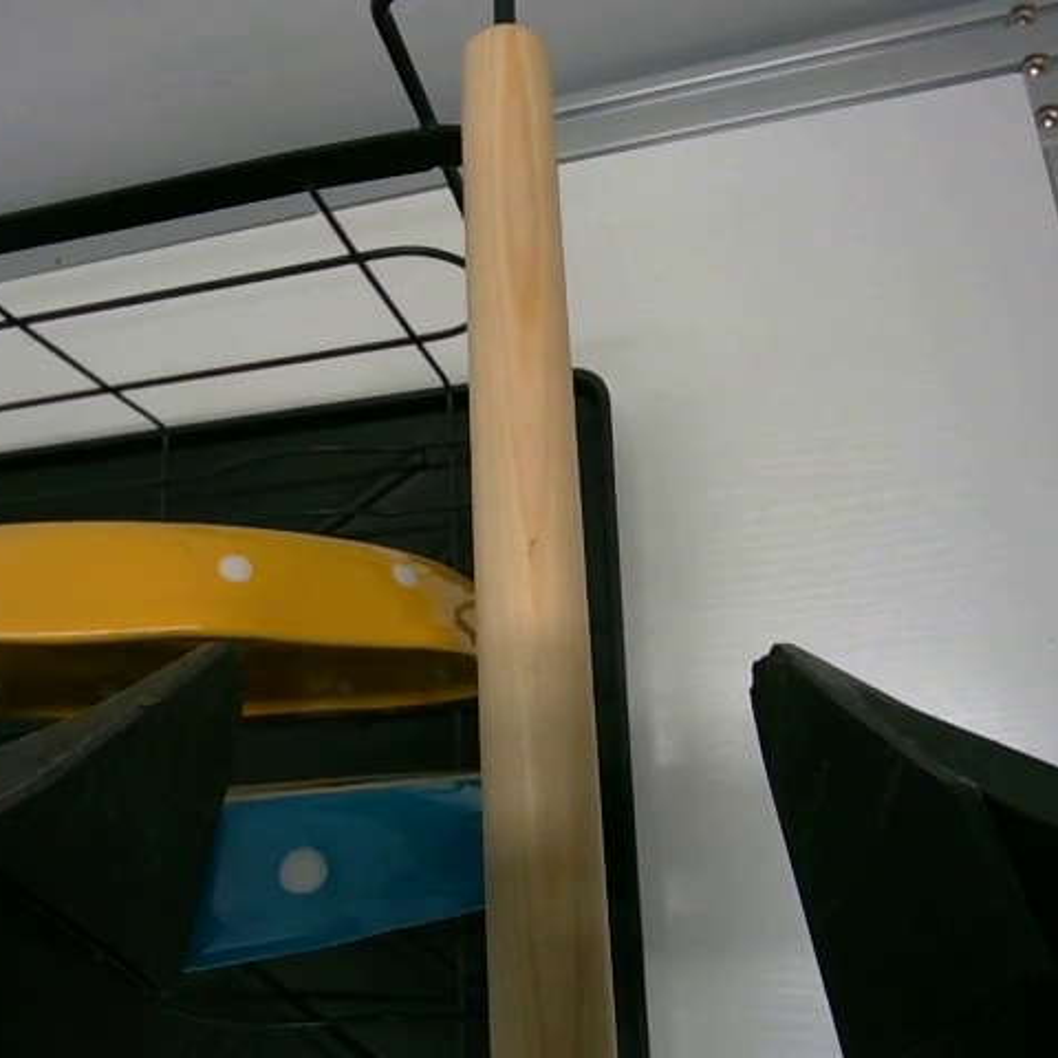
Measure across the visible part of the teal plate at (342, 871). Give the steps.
Real size ≈ 2.9 cm
Opposite edges: (328, 786), (338, 945)
Size in the image = sqrt((338 - 328)^2 + (945 - 786)^2) = 159 px
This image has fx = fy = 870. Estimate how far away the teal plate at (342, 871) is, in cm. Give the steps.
Distance from the camera = focal length * real size / size in the image = 870 * 2.9 / 159 = 15.9 cm
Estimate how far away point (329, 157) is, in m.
0.23
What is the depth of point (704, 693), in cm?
34.4
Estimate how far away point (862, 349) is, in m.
0.37
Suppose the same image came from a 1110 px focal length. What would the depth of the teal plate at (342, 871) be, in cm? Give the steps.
Distance from the camera = focal length * real size / size in the image = 1110 * 2.9 / 159 = 20.2 cm
